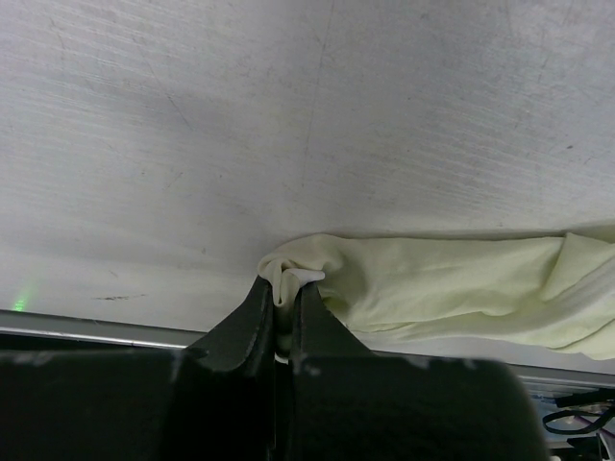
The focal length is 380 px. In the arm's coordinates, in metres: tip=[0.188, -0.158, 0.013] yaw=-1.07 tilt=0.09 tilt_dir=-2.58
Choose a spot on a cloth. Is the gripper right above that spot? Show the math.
Cloth: pixel (539, 292)
Going straight down, the gripper lands at: (293, 266)
Gap right in the image ≈ 0.097 m
Gap up in the image ≈ -0.002 m
Image right, in the arm's axes = (cos(yaw), sin(yaw)) = (cos(-1.07), sin(-1.07)) = (0.480, -0.877)
Image up, in the arm's axes = (-sin(yaw), cos(yaw)) = (0.877, 0.480)
Move = gap right × image right + gap up × image up = 0.097 × (0.480, -0.877) + (-0.002) × (0.877, 0.480) = (0.045, -0.086) m
Target = tip + move = (0.188, -0.158) + (0.045, -0.086) = (0.233, -0.244) m
Length of the move = √(0.045² + (-0.086)²) = 0.097 m
Lined up (within 0.02 m)? 0.097 ≥ 0.02, so no
